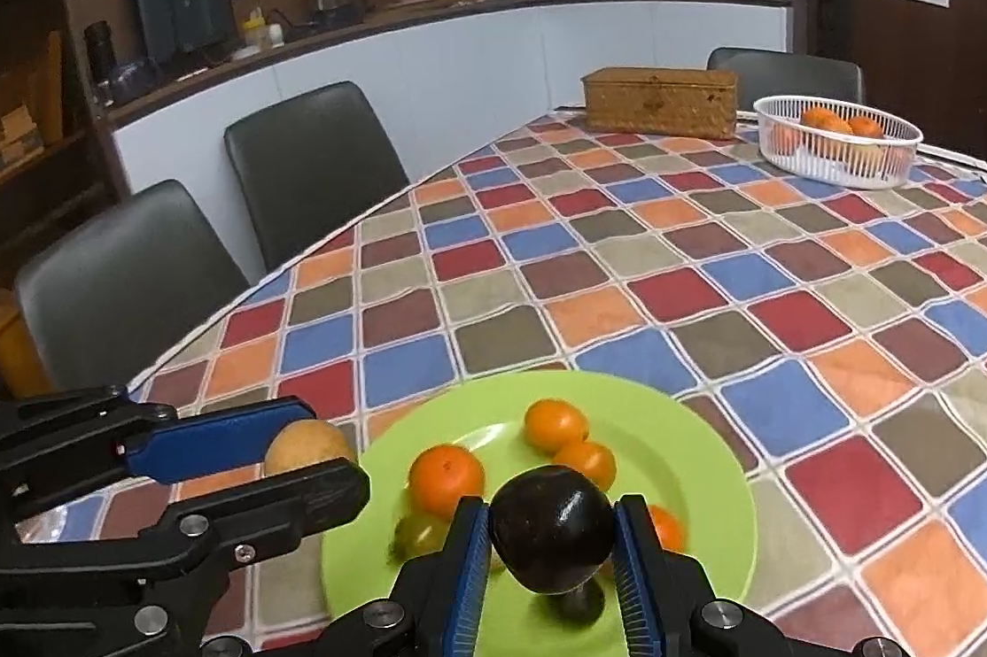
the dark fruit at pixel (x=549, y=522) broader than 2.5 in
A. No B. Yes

A

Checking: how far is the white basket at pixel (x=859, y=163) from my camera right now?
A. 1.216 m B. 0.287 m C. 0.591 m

C

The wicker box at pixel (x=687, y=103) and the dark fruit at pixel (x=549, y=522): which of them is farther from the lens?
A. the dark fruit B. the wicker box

B

